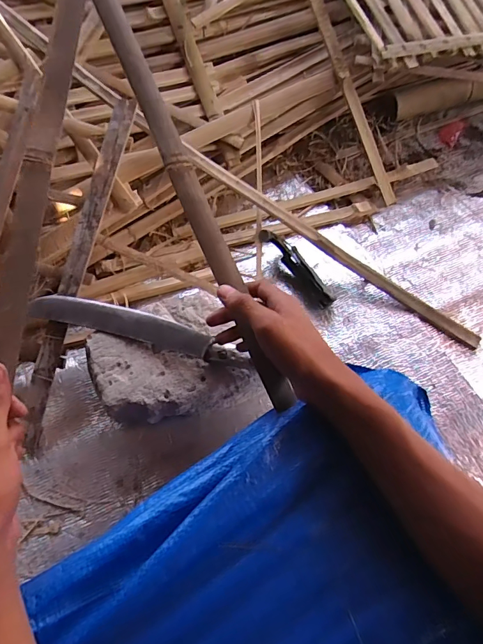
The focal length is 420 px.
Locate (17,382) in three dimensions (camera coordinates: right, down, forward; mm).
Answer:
(-324, 87, 603)

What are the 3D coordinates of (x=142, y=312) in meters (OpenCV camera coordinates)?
(-0.129, -0.012, 0.543)

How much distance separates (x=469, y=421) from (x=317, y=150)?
57.4 cm

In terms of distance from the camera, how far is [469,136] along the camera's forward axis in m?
0.870

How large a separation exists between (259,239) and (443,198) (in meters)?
0.367

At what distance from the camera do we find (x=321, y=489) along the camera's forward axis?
0.360 m

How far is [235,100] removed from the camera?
0.764 metres

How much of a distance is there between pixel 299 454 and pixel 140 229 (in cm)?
51.8

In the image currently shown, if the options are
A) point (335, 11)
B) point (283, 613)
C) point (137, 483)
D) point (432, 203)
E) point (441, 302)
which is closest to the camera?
point (283, 613)

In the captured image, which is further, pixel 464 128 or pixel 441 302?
pixel 464 128

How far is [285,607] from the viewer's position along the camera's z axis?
0.326 m

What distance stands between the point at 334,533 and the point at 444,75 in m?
0.854

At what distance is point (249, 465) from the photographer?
363 mm

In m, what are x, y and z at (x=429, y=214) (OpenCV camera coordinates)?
(0.336, -0.192, 0.744)

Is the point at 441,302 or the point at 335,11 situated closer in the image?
the point at 441,302

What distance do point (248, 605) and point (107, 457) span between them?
0.305 meters

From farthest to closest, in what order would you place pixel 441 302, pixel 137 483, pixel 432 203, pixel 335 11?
pixel 335 11, pixel 432 203, pixel 441 302, pixel 137 483

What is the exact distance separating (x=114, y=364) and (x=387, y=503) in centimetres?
34.6

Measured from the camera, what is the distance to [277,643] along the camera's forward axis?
318 millimetres

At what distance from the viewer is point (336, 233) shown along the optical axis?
73.7cm

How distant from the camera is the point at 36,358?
1.857 ft

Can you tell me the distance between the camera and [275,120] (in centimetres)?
76.7

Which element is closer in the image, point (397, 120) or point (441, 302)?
point (441, 302)
